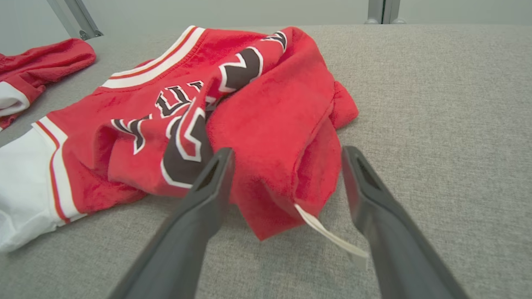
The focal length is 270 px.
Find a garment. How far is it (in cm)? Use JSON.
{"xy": [121, 147], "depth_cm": 17.8}
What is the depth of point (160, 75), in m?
0.27
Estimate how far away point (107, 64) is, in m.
0.39
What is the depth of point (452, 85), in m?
0.24
